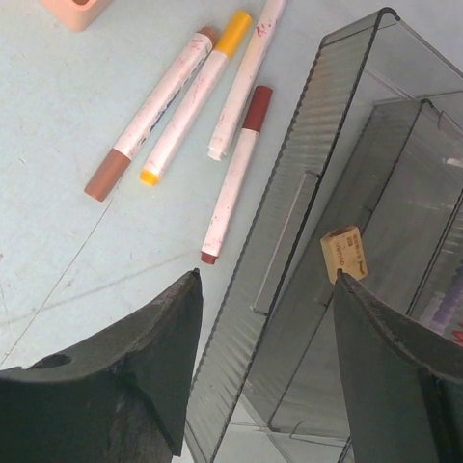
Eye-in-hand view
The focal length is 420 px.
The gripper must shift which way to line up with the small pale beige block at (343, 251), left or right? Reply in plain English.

Right, that's it.

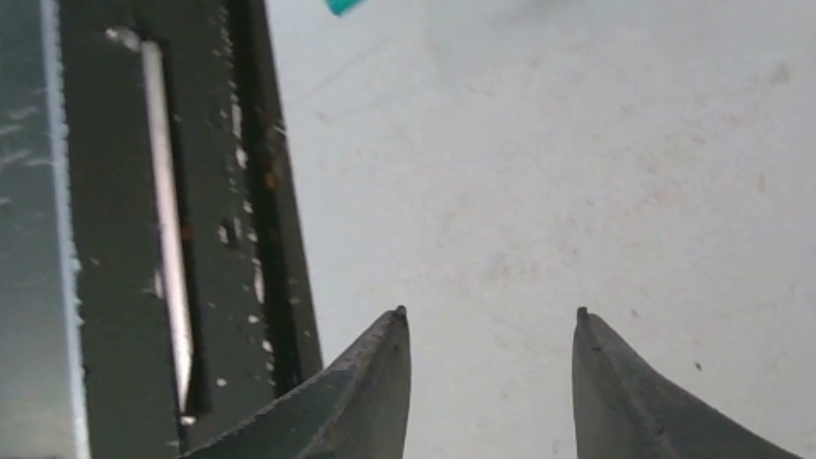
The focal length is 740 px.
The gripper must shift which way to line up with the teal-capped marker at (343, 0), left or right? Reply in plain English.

Left, that's it.

